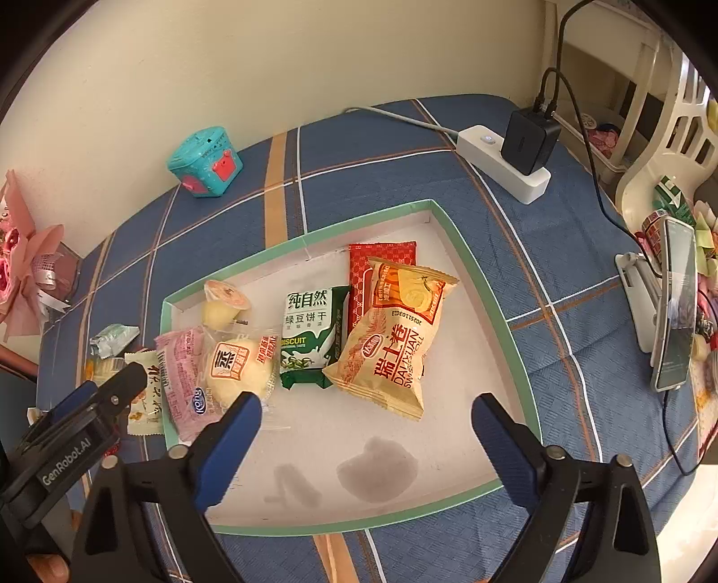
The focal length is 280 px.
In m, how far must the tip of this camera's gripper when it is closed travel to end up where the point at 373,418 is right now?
0.076

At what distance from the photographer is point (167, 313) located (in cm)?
23.6

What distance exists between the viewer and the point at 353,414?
19.8 centimetres

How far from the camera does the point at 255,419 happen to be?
9.6cm

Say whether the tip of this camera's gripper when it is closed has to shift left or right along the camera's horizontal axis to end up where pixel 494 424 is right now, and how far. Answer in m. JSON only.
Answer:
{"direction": "right", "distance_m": 0.044}

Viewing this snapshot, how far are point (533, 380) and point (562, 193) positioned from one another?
23.2 centimetres

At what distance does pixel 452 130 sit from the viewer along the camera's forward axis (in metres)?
0.287

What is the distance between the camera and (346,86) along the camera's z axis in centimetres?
31.8

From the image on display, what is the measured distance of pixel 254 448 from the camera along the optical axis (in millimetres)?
198

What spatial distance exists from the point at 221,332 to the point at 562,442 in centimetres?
28.8

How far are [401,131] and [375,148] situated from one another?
0.057m

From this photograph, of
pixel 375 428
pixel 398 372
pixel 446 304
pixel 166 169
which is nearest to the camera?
pixel 398 372

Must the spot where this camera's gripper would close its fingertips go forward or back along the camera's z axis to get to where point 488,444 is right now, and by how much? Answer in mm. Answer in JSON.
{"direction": "back", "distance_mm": 43}

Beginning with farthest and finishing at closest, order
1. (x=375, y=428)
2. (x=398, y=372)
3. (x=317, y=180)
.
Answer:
(x=317, y=180) > (x=375, y=428) > (x=398, y=372)

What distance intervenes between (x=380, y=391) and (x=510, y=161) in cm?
26.1

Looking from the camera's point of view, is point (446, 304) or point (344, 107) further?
point (344, 107)

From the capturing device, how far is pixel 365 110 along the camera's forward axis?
352mm

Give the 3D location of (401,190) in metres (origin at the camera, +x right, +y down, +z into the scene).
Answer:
(0.040, -0.133, 0.269)

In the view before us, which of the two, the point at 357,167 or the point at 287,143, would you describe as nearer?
the point at 357,167

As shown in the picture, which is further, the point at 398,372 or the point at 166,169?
the point at 166,169

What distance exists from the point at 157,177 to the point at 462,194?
1.655 ft

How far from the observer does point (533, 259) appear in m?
0.220

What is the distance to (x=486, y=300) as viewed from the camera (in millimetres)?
193

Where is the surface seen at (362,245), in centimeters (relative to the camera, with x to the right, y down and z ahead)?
(-0.2, -6.4, 24.7)

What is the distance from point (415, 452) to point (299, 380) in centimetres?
10.1

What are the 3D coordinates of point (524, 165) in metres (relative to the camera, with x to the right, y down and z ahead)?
(0.163, -0.152, 0.214)

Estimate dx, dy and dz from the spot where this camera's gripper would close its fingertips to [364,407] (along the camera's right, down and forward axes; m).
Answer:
(-0.001, 0.032, 0.069)
